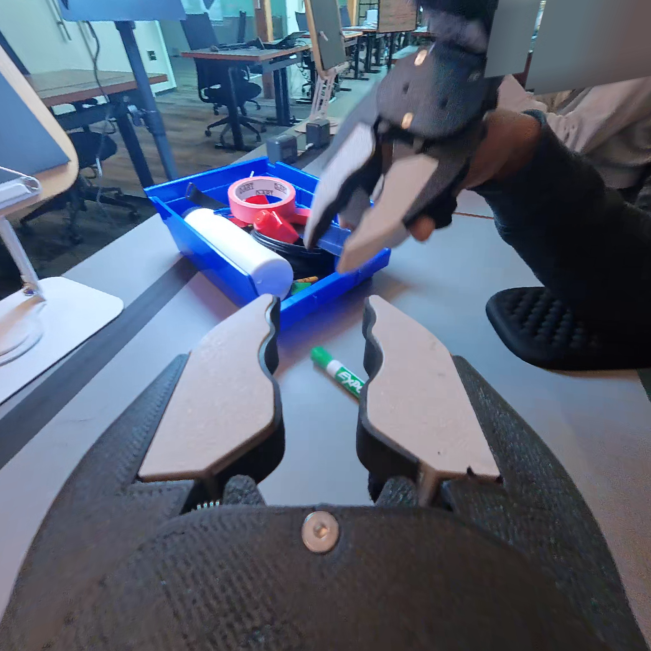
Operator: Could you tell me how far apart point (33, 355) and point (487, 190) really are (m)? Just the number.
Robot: 0.51
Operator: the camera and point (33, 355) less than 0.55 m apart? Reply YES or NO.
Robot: YES
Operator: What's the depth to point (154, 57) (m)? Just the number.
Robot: 4.81
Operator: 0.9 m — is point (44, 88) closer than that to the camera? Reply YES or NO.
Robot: NO
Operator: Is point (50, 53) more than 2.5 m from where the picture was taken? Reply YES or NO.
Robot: YES
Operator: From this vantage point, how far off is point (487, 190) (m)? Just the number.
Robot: 0.27
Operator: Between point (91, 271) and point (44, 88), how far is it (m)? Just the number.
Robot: 1.65
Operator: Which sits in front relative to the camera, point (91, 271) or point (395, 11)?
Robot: point (91, 271)
